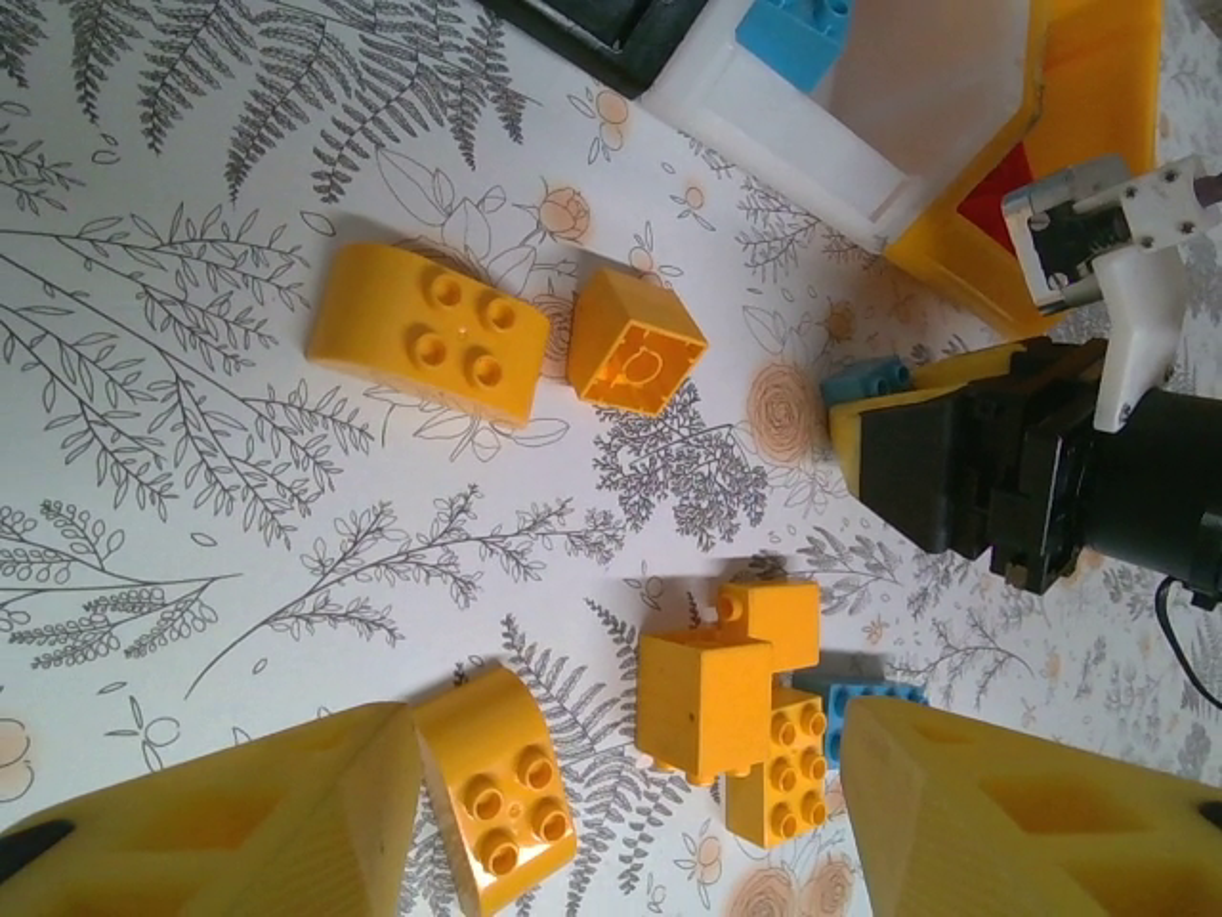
Input: I want a half-size crop that excludes the yellow brick at pixel column 409, row 323. Which half do I discard, left or right?
Output: Left
Input: If someone meant to list the yellow brick at pixel column 409, row 323 and the small blue brick at pixel column 825, row 692 from right to left but mistakenly went left to right, which would they name first, the yellow brick at pixel column 409, row 323 or the small blue brick at pixel column 825, row 692?
Output: The yellow brick
Input: If the blue lego at pixel column 799, row 37 gets towed away from the middle of the image, which side goes last, left or right?
Output: Left
